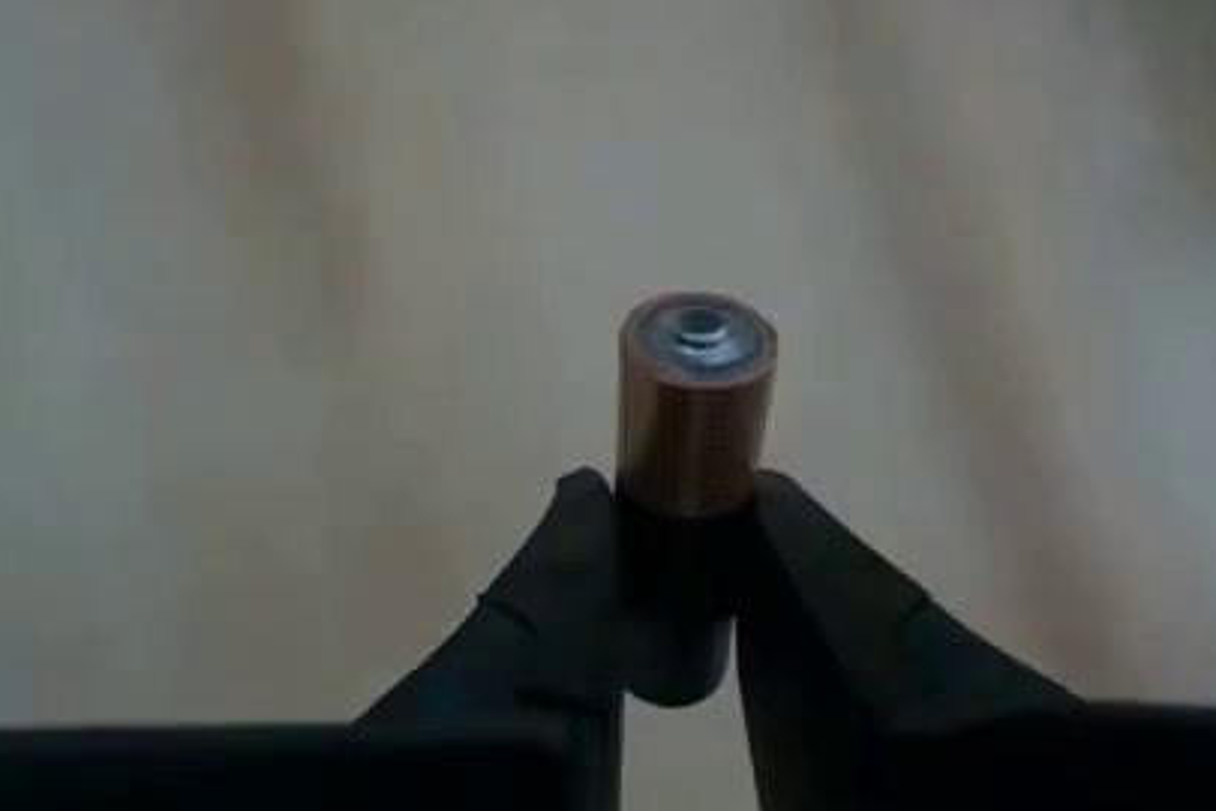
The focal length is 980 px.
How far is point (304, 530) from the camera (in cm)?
16.8
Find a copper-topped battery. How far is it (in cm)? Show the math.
Position in the image: (698, 340)
Endpoints: (694, 518), (699, 296)
Apparent size = sqrt((699 - 694)**2 + (518 - 296)**2) = 222 px
Physical size ~ 2.1 cm
Distance from the camera = focal length * physical size / apparent size = 980 * 2.1 / 222 = 9.3 cm
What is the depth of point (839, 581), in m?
0.078
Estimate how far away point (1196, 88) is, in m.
0.251
